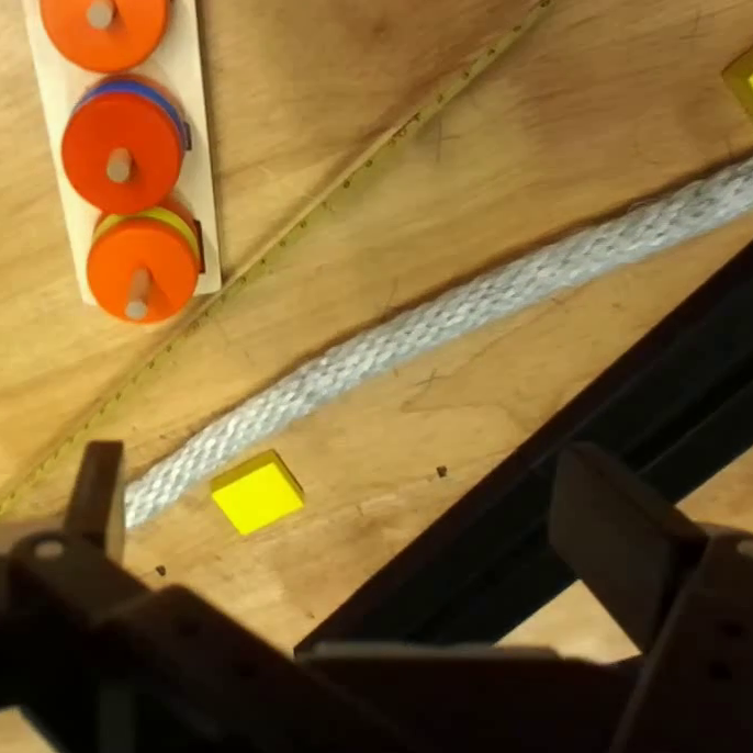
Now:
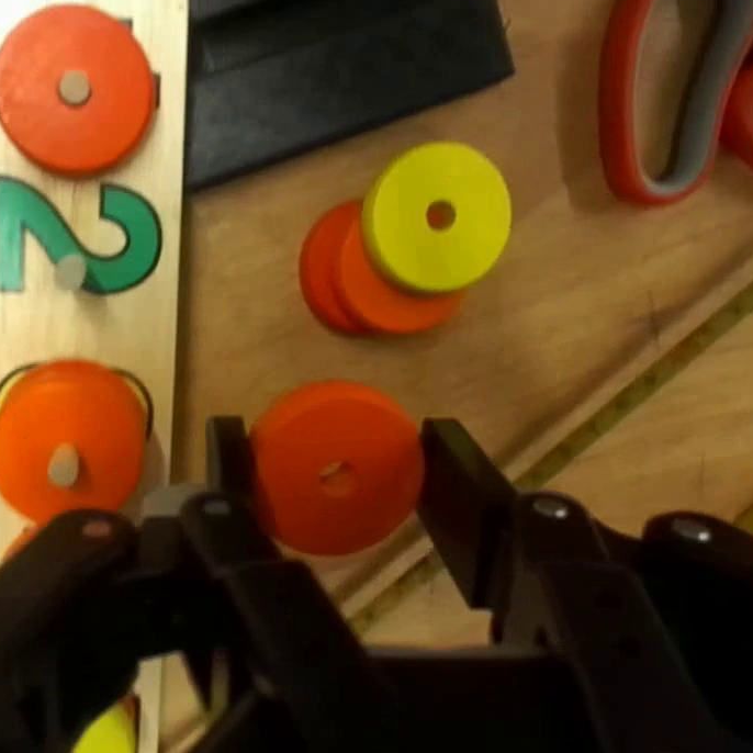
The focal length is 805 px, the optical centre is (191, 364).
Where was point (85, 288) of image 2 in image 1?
out of view
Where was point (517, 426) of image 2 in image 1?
out of view
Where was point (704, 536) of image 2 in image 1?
on the gripper
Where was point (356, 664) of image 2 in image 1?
on the gripper
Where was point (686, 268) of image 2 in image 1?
out of view
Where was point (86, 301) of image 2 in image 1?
out of view
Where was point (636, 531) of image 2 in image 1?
[625, 89]
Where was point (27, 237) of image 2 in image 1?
out of view
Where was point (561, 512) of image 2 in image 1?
on the gripper
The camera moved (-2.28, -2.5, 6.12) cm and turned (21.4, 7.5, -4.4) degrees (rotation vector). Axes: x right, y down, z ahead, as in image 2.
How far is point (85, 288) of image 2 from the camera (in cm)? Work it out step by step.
Same point in image 1: out of view, so can't triangulate
Estimated depth ≈ 20.0 cm
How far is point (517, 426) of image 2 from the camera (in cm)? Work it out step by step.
Same point in image 1: out of view, so can't triangulate
Estimated depth ≈ 24.0 cm
